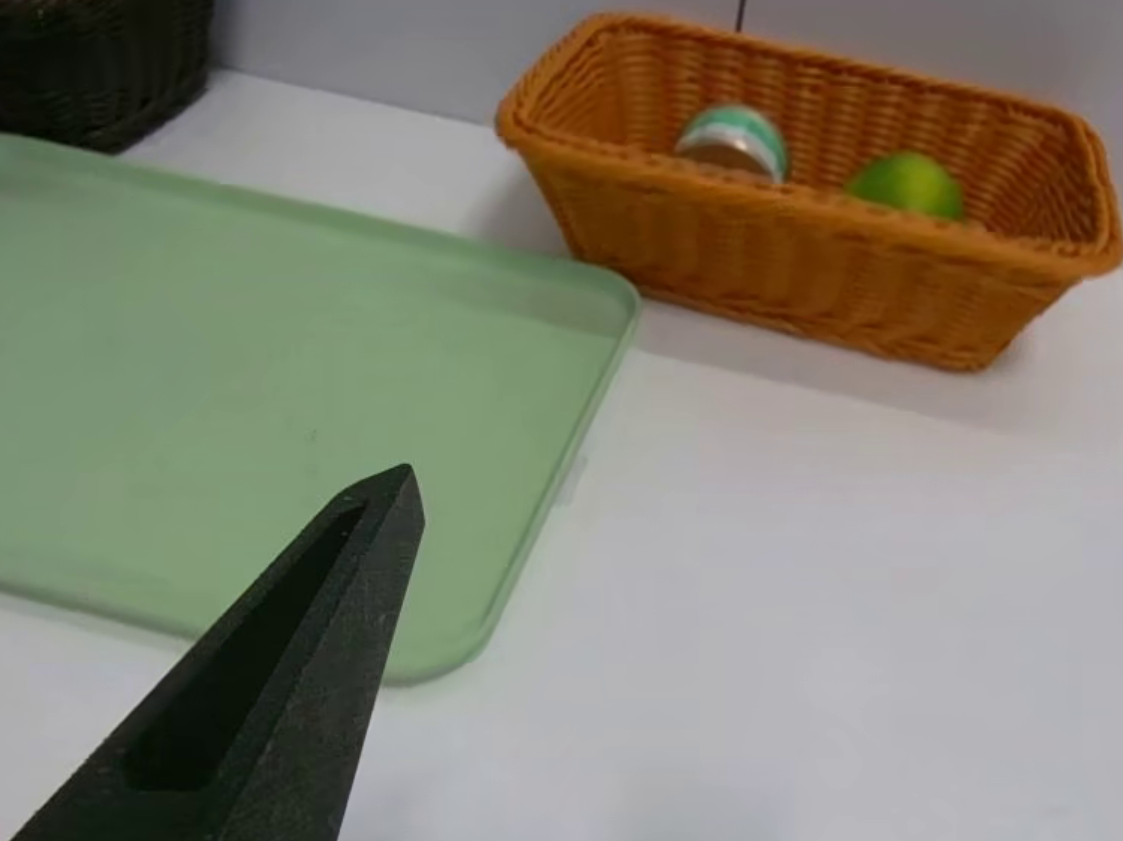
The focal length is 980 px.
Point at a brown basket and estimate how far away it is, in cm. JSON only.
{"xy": [909, 286], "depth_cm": 45.8}
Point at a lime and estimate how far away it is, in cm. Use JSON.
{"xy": [902, 181], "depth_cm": 49.0}
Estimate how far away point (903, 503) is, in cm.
42.8
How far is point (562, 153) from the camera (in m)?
0.428
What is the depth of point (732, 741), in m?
0.323
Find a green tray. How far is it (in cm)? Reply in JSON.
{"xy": [90, 353], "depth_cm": 41.3}
